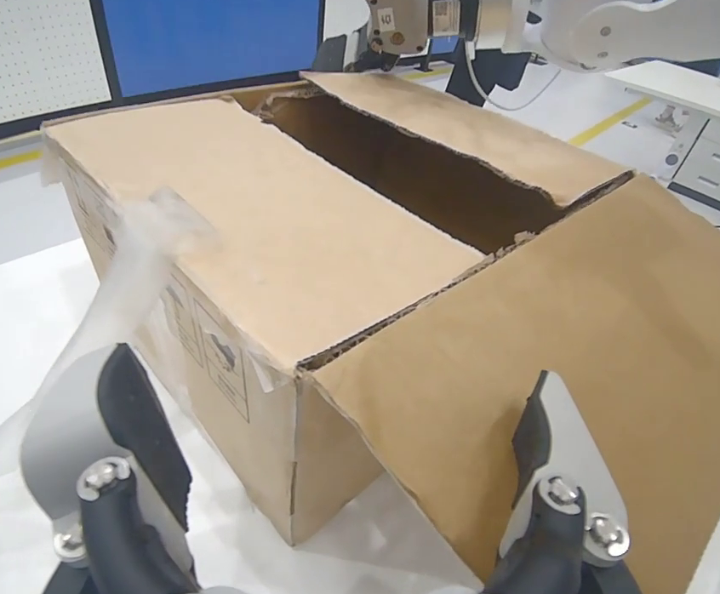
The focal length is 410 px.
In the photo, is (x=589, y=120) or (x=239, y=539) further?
(x=589, y=120)

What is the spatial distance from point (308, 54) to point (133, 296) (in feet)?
11.422

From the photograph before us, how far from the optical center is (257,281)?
0.152 meters

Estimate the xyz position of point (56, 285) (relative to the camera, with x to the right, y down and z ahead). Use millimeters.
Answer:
(-284, -13, 363)

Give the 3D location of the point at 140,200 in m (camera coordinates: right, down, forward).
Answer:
(-0.097, -0.043, 0.180)

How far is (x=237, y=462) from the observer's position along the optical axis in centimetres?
22.0

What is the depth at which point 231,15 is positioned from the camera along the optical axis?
2.548 meters

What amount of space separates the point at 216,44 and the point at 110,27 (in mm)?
649

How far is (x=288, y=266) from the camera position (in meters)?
0.161

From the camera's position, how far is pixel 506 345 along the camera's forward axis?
13.7cm

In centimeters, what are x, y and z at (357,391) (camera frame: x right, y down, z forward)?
(-0.1, 2.8, 11.9)

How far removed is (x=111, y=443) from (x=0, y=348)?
0.324 m

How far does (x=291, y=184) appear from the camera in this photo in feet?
0.696

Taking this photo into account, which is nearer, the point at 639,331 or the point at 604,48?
the point at 639,331

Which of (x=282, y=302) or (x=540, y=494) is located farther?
(x=282, y=302)

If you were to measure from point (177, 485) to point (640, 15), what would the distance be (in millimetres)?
381

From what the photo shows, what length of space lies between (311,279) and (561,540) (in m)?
0.116

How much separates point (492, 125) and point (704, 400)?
0.229 m

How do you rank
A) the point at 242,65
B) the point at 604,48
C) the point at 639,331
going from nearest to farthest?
the point at 639,331 < the point at 604,48 < the point at 242,65

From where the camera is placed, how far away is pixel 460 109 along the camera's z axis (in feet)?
1.092

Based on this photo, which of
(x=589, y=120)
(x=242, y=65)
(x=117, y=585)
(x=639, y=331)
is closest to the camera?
(x=117, y=585)

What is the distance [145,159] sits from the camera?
0.214m

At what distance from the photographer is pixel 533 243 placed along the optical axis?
0.582 ft
